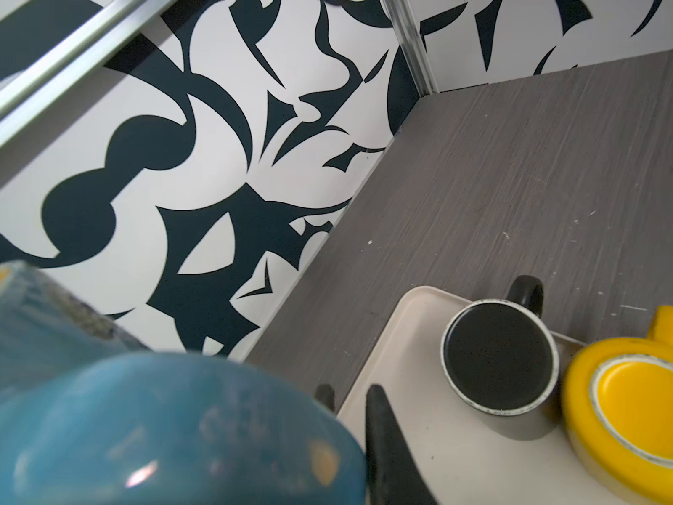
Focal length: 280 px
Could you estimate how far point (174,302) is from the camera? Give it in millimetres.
Approx. 462mm
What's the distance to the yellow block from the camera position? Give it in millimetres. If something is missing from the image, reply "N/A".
N/A
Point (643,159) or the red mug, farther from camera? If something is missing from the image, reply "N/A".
N/A
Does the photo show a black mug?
Yes
